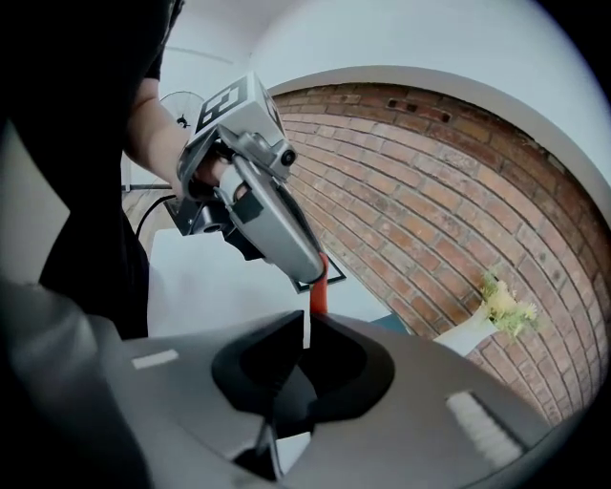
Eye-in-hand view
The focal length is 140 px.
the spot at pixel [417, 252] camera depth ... 37.6 centimeters
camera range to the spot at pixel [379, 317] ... 40.4 centimeters
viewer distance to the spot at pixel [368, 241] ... 49.6 centimeters
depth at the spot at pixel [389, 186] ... 42.1 centimeters
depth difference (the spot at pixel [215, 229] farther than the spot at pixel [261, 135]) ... 2.2 centimeters
